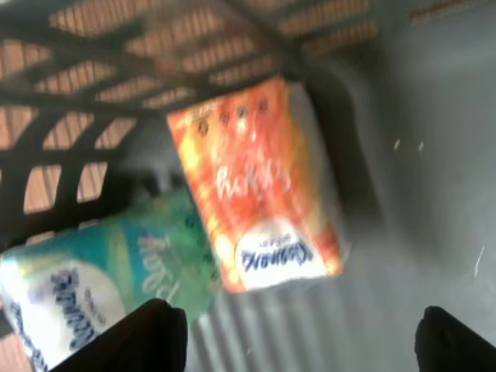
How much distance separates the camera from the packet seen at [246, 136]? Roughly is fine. around 15 cm
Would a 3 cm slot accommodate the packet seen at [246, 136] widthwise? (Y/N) N
